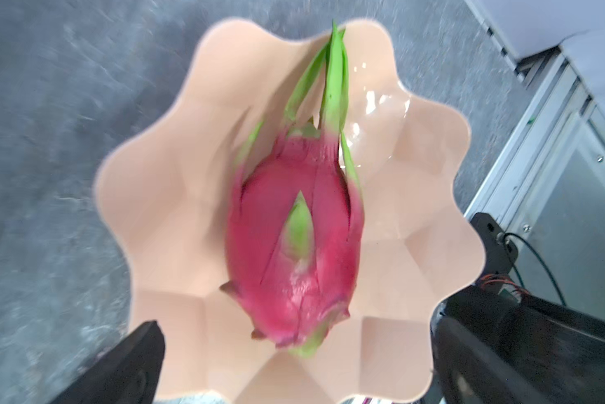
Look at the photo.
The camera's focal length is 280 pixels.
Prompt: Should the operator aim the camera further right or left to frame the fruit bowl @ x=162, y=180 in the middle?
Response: Left

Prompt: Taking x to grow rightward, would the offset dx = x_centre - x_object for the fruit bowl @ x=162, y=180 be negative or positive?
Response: Positive

